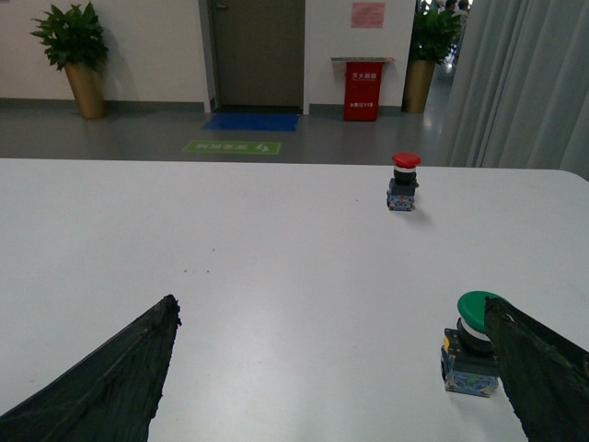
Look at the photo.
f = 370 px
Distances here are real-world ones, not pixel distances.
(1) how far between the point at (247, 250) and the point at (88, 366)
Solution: 14.2 inches
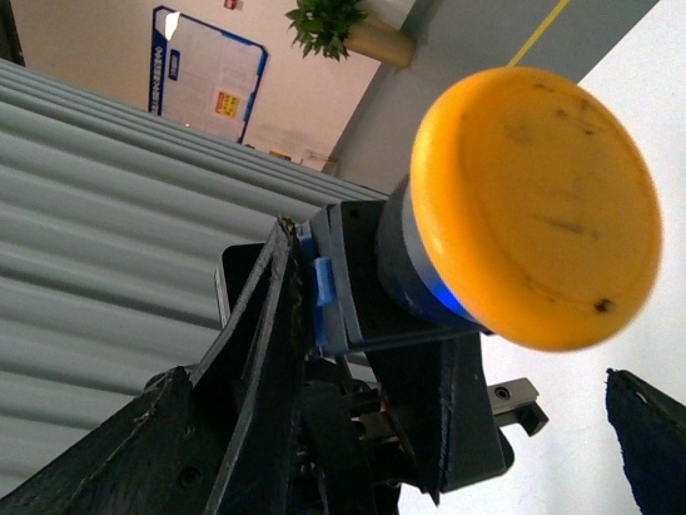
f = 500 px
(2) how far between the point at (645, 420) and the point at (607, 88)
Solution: 18.7 inches
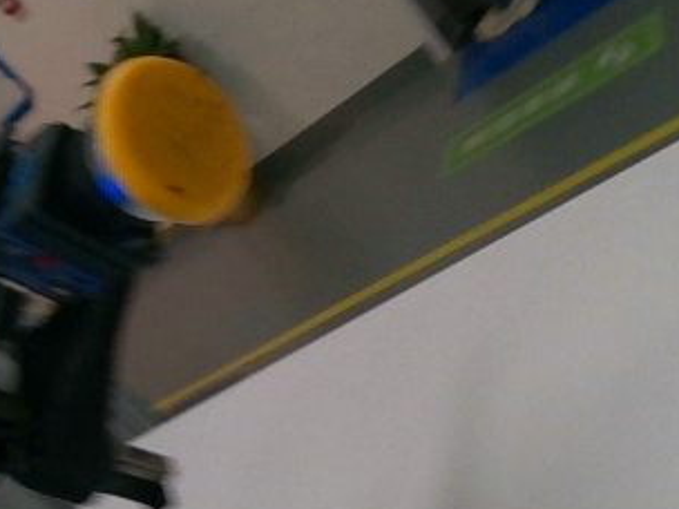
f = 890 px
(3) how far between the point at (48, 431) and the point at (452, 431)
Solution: 13.3 inches
